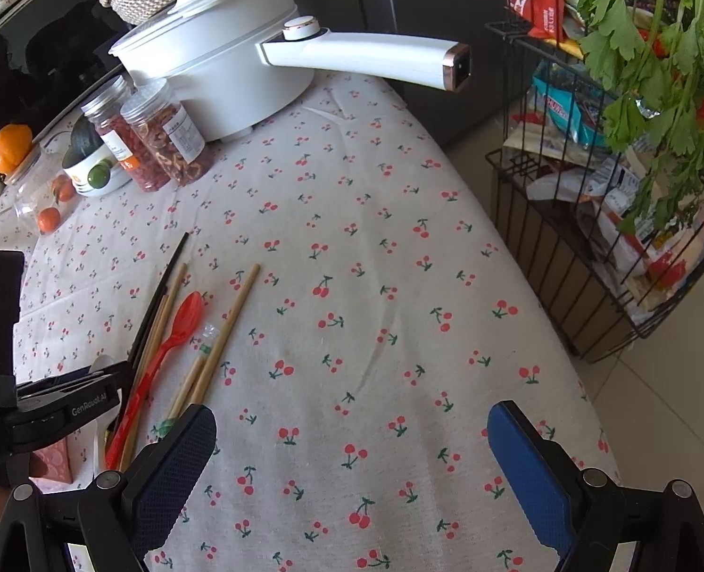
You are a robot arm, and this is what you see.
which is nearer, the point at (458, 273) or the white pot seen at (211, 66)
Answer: Between the point at (458, 273) and the white pot seen at (211, 66), the one closer to the camera is the point at (458, 273).
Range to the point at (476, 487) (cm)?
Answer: In camera coordinates, the point at (476, 487) has a depth of 15.6 cm.
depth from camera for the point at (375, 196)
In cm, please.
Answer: Measured from the camera, the point at (375, 196) is 28.7 cm away.
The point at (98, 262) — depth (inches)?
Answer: From the viewpoint of this photo, the point at (98, 262) is 13.0 in away.
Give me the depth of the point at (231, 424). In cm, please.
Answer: Along the camera's viewing axis, the point at (231, 424) is 20.8 cm out.
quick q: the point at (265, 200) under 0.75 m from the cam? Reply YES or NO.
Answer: YES
